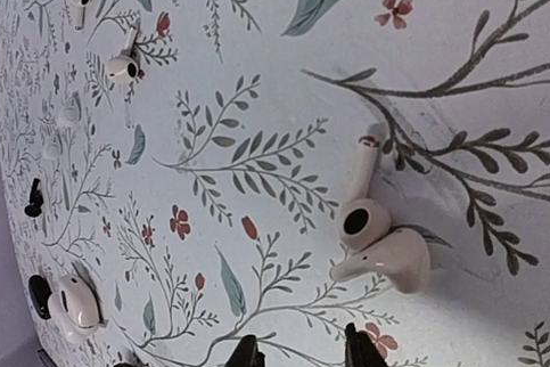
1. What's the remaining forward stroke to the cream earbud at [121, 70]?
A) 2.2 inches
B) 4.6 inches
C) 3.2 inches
B
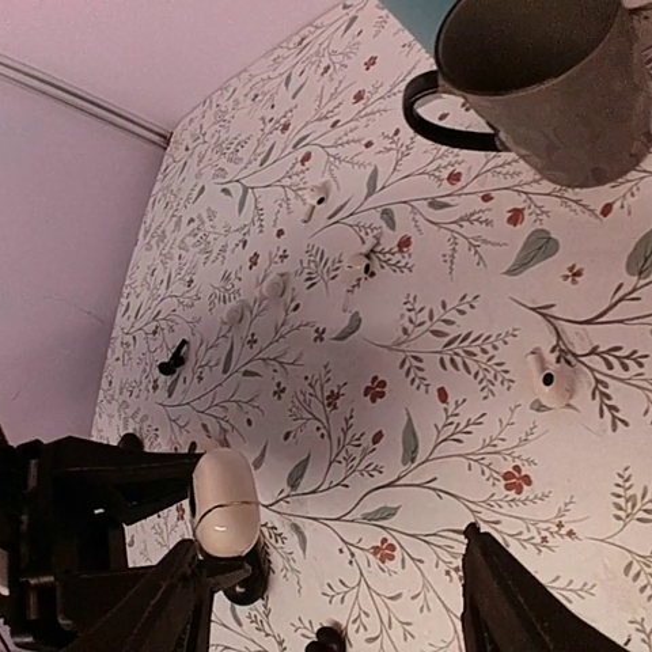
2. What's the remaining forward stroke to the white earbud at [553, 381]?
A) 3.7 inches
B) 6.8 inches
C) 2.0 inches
A
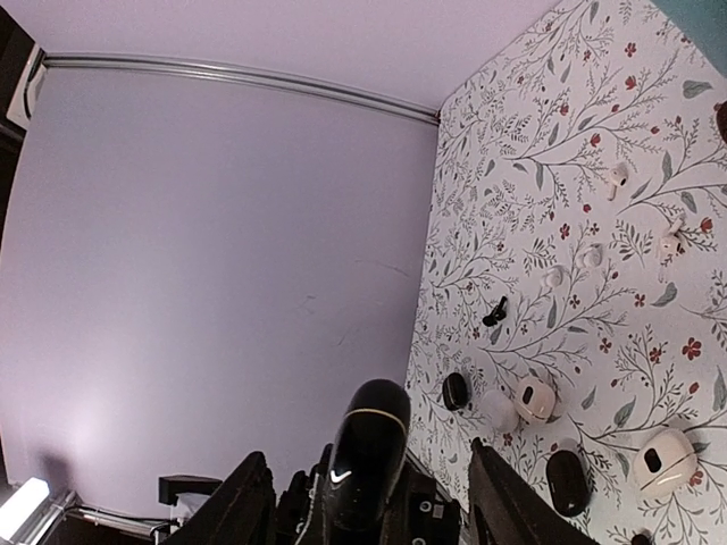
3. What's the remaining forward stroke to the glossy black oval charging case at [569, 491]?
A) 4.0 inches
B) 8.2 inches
A
